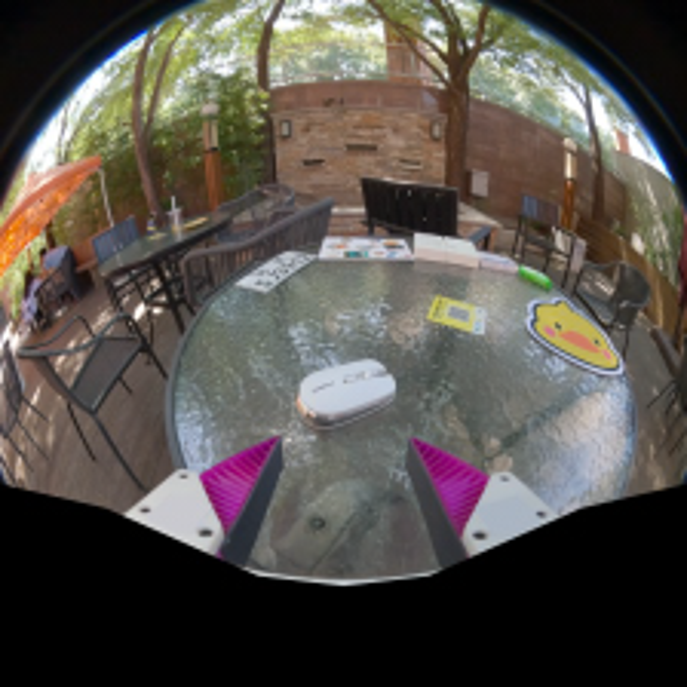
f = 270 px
How long does the small white mouse measure from end to end? 9.4 cm
